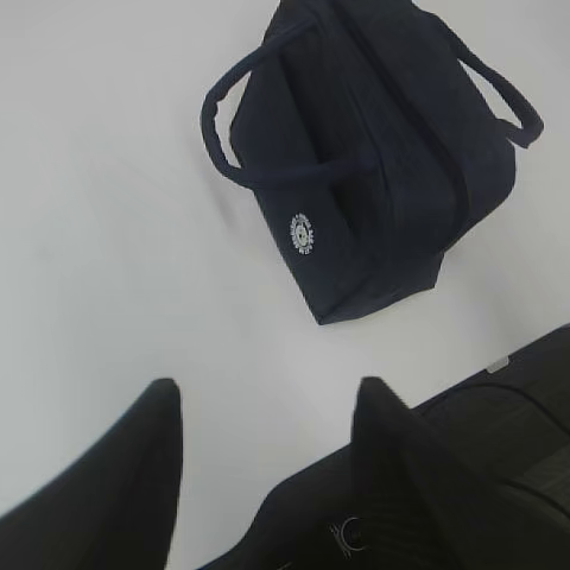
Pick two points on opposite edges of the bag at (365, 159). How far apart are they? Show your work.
Real size ≈ 20.1 cm
Edge pixels: (243, 59), (460, 237)
Size in the image = √((460 − 243)² + (237 − 59)²) = 281 px
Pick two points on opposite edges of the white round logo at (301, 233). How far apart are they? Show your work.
Real size ≈ 3.5 cm
Edge pixels: (299, 214), (305, 254)
Size in the image = √((305 − 299)² + (254 − 214)²) = 40 px
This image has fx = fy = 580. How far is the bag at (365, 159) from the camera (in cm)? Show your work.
Depth = focal length × real size / size in the image = 580 × 20.1 / 281 = 41.5 cm
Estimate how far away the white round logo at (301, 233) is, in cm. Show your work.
Depth = focal length × real size / size in the image = 580 × 3.5 / 40 = 50.8 cm
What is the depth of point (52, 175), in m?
0.573
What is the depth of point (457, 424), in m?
1.282
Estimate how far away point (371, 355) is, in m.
0.531
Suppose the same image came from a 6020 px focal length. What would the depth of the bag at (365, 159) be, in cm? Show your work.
Depth = focal length × real size / size in the image = 6020 × 20.1 / 281 = 430.6 cm
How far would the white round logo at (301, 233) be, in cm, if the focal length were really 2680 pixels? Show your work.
Depth = focal length × real size / size in the image = 2680 × 3.5 / 40 = 234.5 cm
